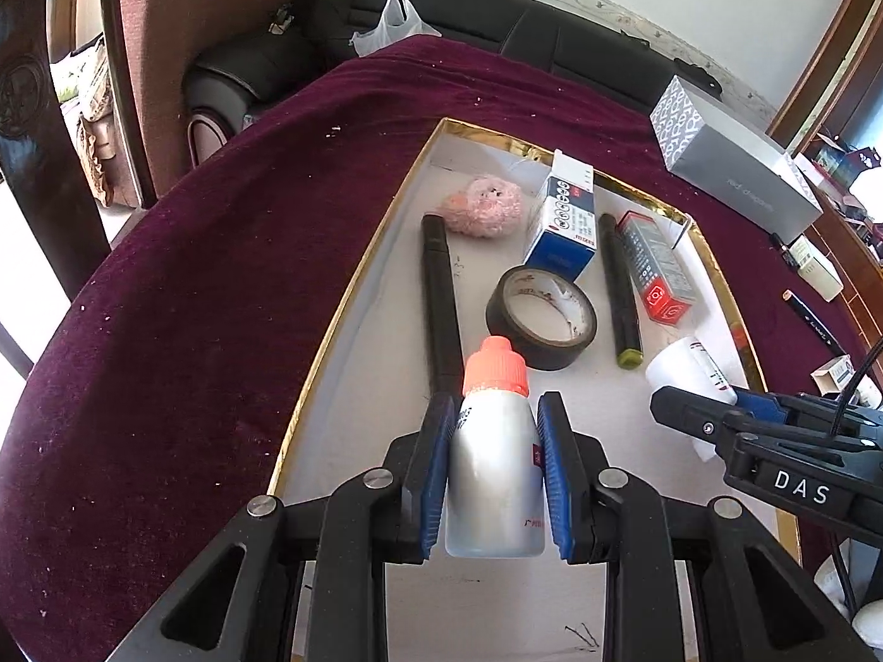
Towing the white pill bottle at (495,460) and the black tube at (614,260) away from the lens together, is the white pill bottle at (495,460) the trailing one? Yes.
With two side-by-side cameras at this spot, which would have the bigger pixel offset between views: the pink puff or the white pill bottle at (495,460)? The white pill bottle.
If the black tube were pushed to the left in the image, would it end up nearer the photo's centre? Yes.
